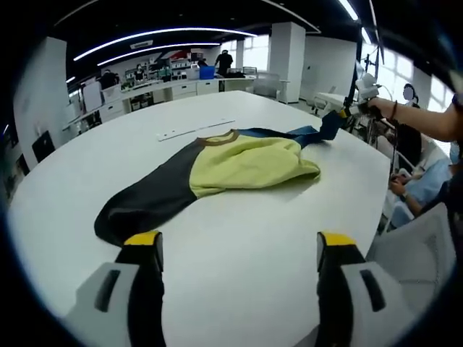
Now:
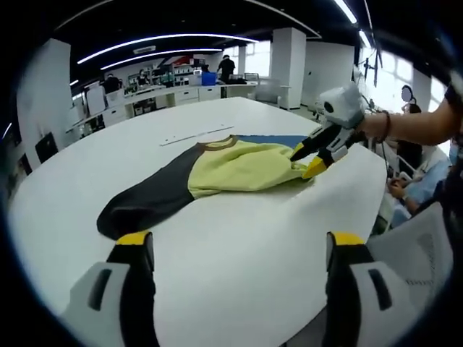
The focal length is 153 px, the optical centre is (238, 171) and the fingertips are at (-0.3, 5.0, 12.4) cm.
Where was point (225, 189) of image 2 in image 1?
[229, 186]
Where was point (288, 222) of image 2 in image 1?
[294, 221]
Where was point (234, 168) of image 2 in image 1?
[238, 164]
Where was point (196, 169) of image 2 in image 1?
[197, 166]
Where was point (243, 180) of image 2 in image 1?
[248, 177]
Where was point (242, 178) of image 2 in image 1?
[247, 174]
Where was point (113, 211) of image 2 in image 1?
[110, 214]
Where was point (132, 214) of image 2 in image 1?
[130, 216]
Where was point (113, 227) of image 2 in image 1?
[110, 231]
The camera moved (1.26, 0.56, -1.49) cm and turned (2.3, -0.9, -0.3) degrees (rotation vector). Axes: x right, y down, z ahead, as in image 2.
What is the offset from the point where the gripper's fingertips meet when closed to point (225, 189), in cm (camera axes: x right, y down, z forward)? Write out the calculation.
Same point in image 1: (229, 186)
Lens distortion: small
Without the rotation = (229, 186) rotated by (-2.3, 0.9, 0.3) degrees = (231, 192)
Parallax in x = 231 - 225 = 6 px, too small to triangulate
Depth by eye ≈ 30.0 cm
Right of the camera = (x - centre x) · depth / focal length = (225 - 238) · 30.0 / 153 = -2.5 cm
Down from the camera = (y - centre y) · depth / focal length = (189 - 171) · 30.0 / 153 = 3.5 cm
From the fingertips = (right, down, depth) - fingertips = (-2.5, 3.5, 30.0) - (-0.3, 5.0, 12.4) = (-2.2, -1.5, 17.6) cm
Between the fingers? no
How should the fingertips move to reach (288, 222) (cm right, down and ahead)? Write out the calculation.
Same point in image 1: (294, 221)
Lens distortion: too large to triangulate
Depth by eye ≈ 24.4 cm
Right of the camera ≈ 8.6 cm
Down from the camera ≈ 8.8 cm
From the fingertips = (right, down, depth) - fingertips = (8.6, 8.8, 24.4) - (-0.3, 5.0, 12.4) = (8.9, 3.8, 12.0) cm
Between the fingers? no
